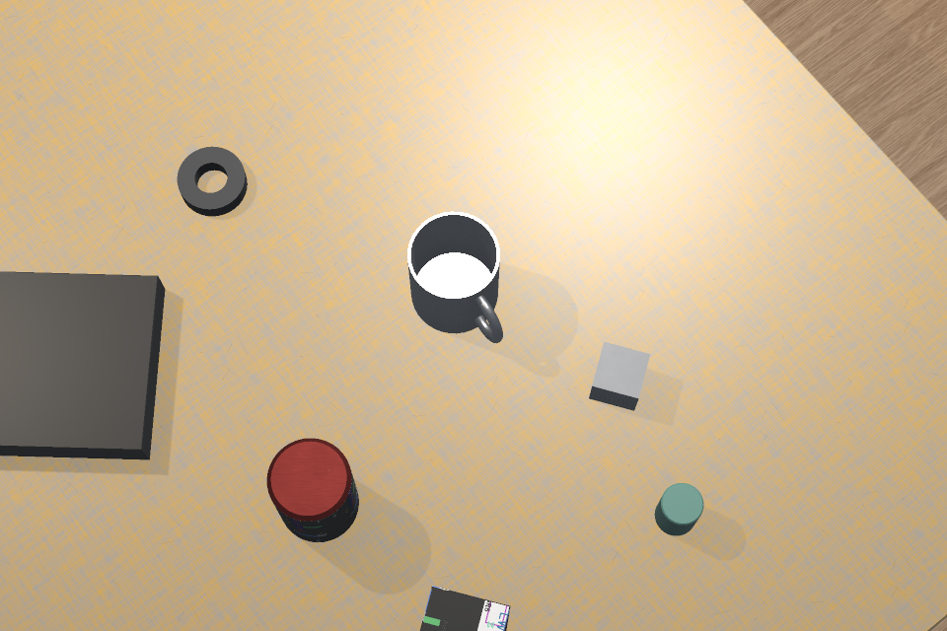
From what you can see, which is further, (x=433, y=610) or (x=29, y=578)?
(x=29, y=578)

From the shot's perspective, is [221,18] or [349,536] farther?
[221,18]

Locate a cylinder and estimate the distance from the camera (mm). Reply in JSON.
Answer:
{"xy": [679, 509], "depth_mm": 1497}

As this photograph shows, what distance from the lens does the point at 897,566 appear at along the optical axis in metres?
1.536

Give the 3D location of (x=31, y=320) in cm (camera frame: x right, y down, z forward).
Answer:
(-41.6, 0.5, 156.6)

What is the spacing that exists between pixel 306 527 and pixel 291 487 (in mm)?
47

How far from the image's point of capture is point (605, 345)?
155.5 cm

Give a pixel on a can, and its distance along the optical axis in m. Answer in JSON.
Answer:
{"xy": [313, 489], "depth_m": 1.445}

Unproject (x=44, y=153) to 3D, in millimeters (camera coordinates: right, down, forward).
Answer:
(-427, -162, 1662)

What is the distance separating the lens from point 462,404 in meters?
1.583

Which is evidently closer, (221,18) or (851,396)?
(851,396)

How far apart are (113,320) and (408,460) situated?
30.7 cm

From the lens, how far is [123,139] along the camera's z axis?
1667 millimetres

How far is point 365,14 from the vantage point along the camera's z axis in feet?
5.614

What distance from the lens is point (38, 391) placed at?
1544 millimetres

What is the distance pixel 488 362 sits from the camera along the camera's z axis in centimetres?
159.6

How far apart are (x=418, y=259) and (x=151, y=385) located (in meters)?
0.278

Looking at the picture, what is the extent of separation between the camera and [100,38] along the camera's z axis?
170.2cm

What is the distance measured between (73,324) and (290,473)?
0.908 ft
